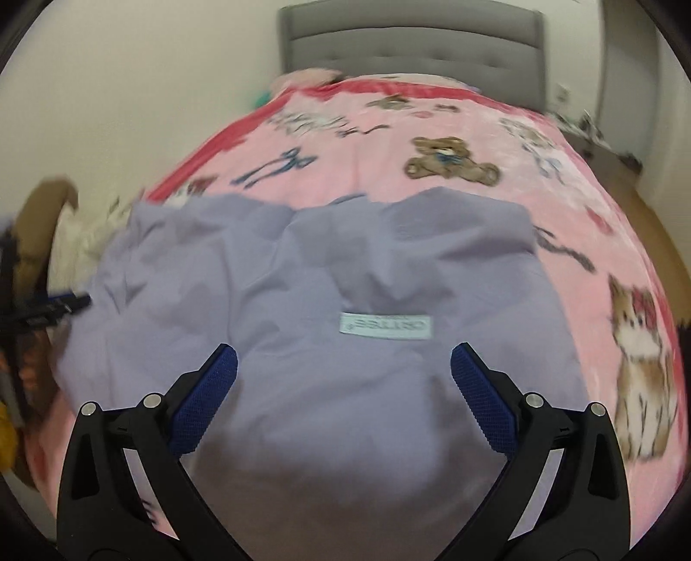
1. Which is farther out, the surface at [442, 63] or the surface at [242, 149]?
The surface at [442, 63].
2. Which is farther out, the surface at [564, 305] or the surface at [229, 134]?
The surface at [229, 134].
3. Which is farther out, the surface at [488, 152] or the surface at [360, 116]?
The surface at [360, 116].
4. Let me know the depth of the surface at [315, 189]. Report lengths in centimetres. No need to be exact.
I'd estimate 43 centimeters.
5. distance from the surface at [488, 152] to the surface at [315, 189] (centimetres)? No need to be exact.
Around 39 centimeters.
